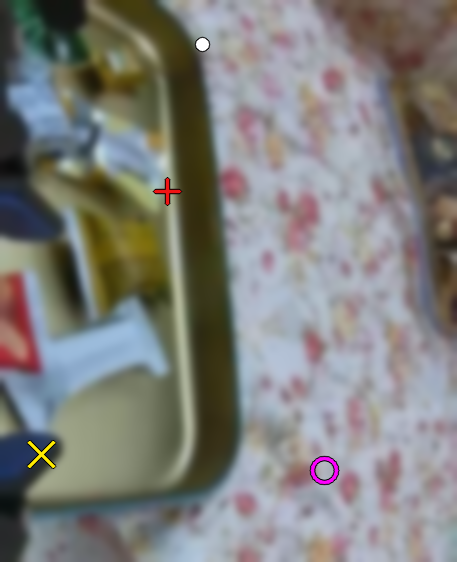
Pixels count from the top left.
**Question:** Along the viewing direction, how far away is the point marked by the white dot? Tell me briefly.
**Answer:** It's roughly 0.36 m from the lens.

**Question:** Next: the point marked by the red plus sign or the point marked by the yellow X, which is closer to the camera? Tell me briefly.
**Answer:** It's the point marked by the yellow X.

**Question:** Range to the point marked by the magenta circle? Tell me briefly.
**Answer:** The camera is 0.35 m from the point marked by the magenta circle.

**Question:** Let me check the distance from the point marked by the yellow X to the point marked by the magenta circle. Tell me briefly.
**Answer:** They're about 0.28 m apart.

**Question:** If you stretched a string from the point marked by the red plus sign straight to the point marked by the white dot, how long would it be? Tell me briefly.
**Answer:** Close to 0.13 m.

